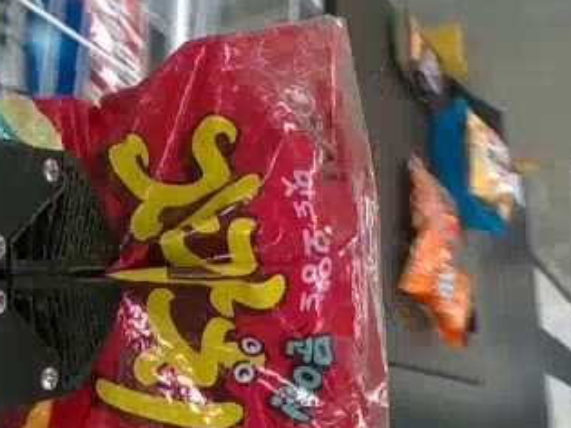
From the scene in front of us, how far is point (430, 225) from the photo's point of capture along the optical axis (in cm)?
132.9

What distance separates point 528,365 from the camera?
5.070 m

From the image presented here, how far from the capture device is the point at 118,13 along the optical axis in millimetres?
499

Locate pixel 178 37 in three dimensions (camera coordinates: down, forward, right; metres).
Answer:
(-0.124, 0.526, -0.074)

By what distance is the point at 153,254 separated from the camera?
6.78 inches

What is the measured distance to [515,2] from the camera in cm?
171.0

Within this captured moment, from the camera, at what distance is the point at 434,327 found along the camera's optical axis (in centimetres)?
135.3

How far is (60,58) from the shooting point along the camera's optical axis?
0.467 metres

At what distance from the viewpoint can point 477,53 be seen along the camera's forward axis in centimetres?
180.7

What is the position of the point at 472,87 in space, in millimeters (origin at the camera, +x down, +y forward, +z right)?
(-342, 1931, 509)

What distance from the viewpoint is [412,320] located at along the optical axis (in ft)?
4.189
